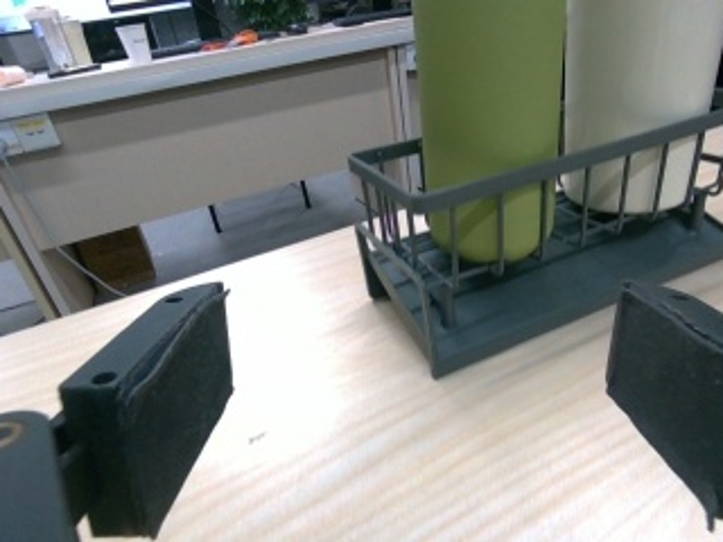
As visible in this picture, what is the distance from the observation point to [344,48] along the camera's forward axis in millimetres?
1472

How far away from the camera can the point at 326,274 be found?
384 millimetres

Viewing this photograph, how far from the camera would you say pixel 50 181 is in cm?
135.0

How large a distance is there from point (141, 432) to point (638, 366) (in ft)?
0.28

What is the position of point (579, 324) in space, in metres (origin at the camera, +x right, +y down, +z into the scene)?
(0.128, 0.031, 0.281)

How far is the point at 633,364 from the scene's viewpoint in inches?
3.50

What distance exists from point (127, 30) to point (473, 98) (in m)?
1.43

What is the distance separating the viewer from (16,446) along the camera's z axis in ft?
0.20

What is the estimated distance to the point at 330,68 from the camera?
1510 mm

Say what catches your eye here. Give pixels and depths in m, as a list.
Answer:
- rack (584, 265): 0.298 m

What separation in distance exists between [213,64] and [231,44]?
0.497 ft

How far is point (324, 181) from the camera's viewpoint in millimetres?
2614

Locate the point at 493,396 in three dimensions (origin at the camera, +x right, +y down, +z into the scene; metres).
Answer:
(0.067, 0.063, 0.244)

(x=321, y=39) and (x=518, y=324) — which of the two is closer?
(x=518, y=324)

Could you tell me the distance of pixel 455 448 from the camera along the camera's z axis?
220 millimetres

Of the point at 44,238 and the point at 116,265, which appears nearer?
the point at 44,238

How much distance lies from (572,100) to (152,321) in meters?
0.28

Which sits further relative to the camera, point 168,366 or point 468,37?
point 468,37
